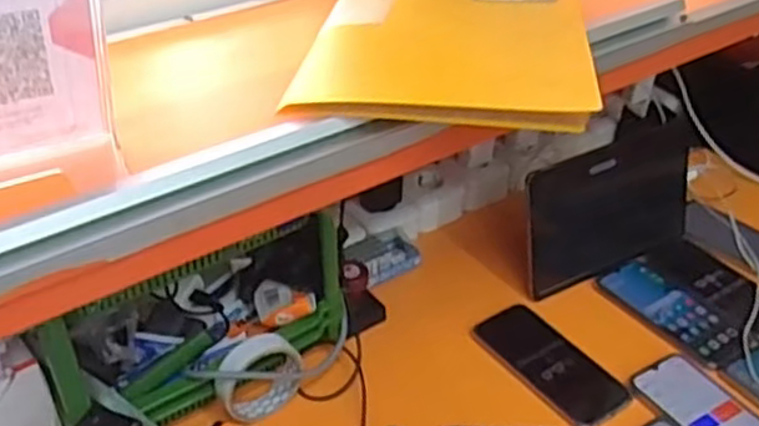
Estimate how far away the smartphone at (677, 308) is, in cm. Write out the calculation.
Edge pixels: (611, 271), (738, 358)
Physical span parallel to the image plane ≈ 17.9 cm
Span in pixels = √((738 - 611)² + (358 - 271)²) = 154 px
Focal length ≈ 800 px
Distance from the camera = focal length × physical span / span in pixels = 800 × 17.9 / 154 = 93.0 cm
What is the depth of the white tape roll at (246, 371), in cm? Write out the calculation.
Edge pixels: (256, 334), (256, 421)
Physical span parallel to the image plane ≈ 8.6 cm
Span in pixels = 421 - 334 = 87 px
Distance from the camera = focal length × physical span / span in pixels = 800 × 8.6 / 87 = 79.1 cm
